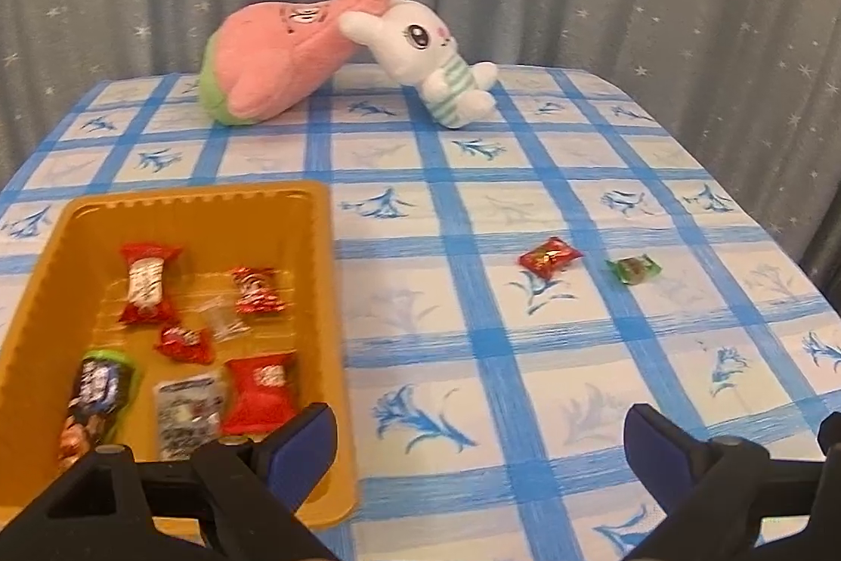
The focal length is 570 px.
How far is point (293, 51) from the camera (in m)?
0.551
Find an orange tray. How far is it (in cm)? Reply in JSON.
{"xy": [327, 281], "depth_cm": 33.3}
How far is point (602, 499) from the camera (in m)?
0.310
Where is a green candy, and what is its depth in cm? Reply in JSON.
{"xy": [635, 270], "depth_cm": 46.2}
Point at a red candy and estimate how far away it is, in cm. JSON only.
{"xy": [548, 256], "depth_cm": 46.0}
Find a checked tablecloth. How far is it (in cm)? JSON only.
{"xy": [573, 372], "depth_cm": 38.6}
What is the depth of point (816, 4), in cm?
92.0
